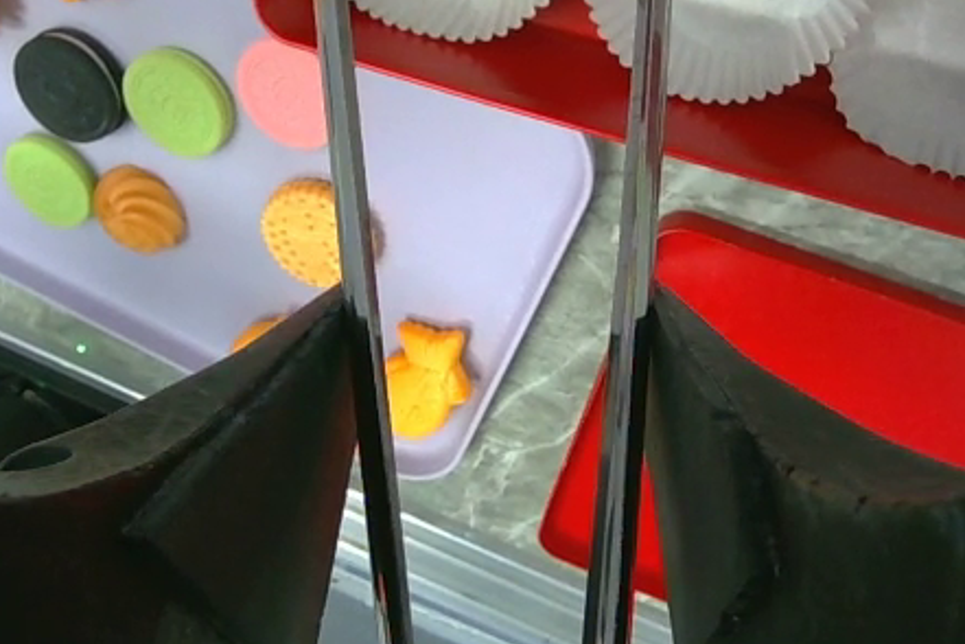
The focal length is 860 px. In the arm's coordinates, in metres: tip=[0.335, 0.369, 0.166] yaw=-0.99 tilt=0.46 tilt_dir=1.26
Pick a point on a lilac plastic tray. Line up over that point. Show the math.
Lilac plastic tray: at (478, 187)
Where the gripper would land: (640, 59)
Error right in the picture ≈ -0.061 m
Error up in the picture ≈ -0.066 m
Picture right, in the arm's axes = (cos(yaw), sin(yaw)) = (cos(-0.99), sin(-0.99)) = (0.549, -0.836)
Picture up, in the arm's axes = (-sin(yaw), cos(yaw)) = (0.836, 0.549)
Move = error right × picture right + error up × picture up = -0.061 × (0.549, -0.836) + (-0.066) × (0.836, 0.549) = (-0.089, 0.015) m
Target = tip + move = (0.335, 0.369) + (-0.089, 0.015) = (0.246, 0.384) m
Distance to move = √((-0.089)² + 0.015²) = 0.090 m
Lined up already (within 0.02 m)? 0.090 ≥ 0.02, so no
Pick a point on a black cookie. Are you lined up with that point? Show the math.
Black cookie: at (68, 73)
Where the gripper would land: (640, 59)
Error right in the picture ≈ -0.223 m
Error up in the picture ≈ -0.034 m
Picture right, in the arm's axes = (cos(yaw), sin(yaw)) = (cos(-0.99), sin(-0.99)) = (0.549, -0.836)
Picture up, in the arm's axes = (-sin(yaw), cos(yaw)) = (0.836, 0.549)
Move = error right × picture right + error up × picture up = -0.223 × (0.549, -0.836) + (-0.034) × (0.836, 0.549) = (-0.151, 0.168) m
Target = tip + move = (0.335, 0.369) + (-0.151, 0.168) = (0.184, 0.537) m
Distance to move = √((-0.151)² + 0.168²) = 0.226 m
Lined up (within 0.02 m)? 0.226 ≥ 0.02, so no
